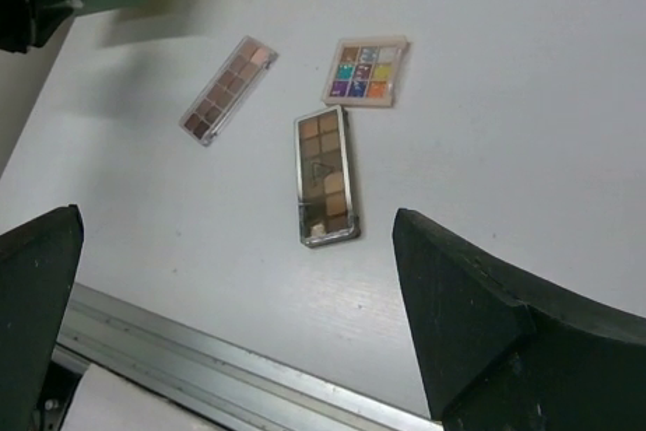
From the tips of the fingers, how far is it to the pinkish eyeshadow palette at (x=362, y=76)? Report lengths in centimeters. 39.8 cm, roughly.
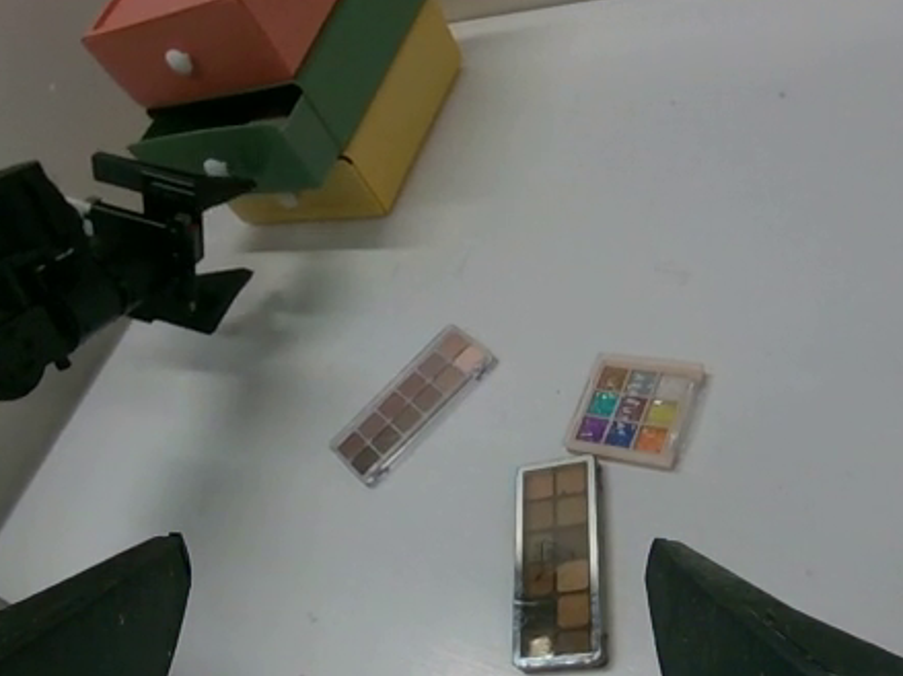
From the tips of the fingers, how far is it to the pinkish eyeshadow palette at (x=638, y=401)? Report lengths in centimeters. 37.9 cm, roughly.
